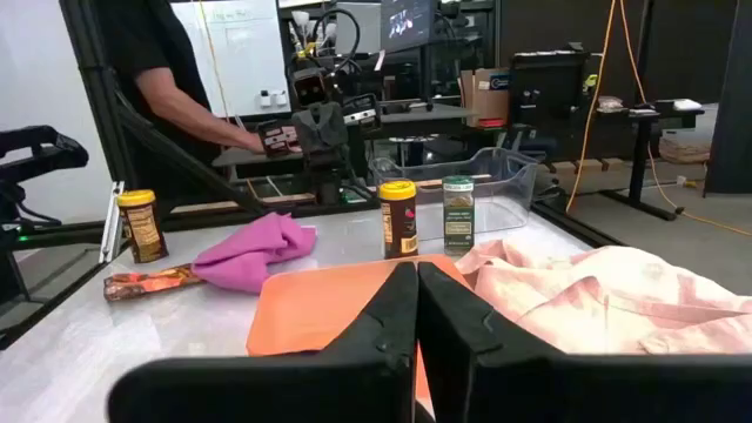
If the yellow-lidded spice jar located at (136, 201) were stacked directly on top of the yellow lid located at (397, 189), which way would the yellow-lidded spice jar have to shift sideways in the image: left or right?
right
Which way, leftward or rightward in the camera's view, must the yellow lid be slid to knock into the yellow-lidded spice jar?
leftward
